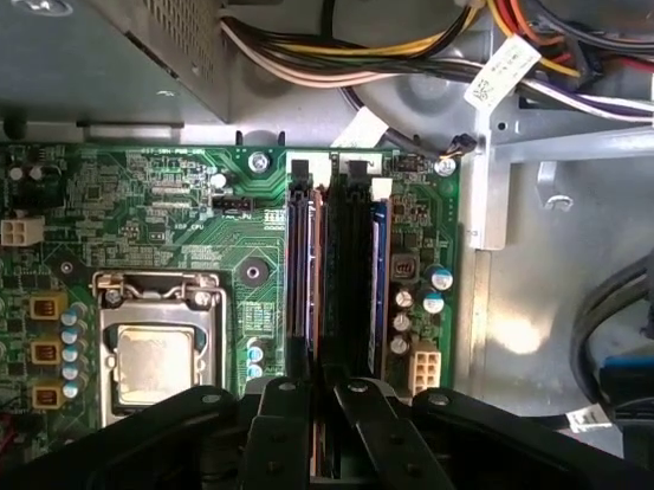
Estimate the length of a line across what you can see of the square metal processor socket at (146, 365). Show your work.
True span ≈ 3.1 cm
Edges: (117, 365), (195, 365)
Span in pixels = 195 - 117 = 78 px
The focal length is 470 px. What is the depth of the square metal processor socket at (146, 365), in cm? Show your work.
Depth = focal length * true span / span in pixels = 470 * 3.1 / 78 = 18.7 cm
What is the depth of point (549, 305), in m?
0.204
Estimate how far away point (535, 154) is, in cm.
15.1
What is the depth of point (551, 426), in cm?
18.6
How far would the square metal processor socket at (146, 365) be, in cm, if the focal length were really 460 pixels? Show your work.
Depth = focal length * true span / span in pixels = 460 * 3.1 / 78 = 18.3 cm
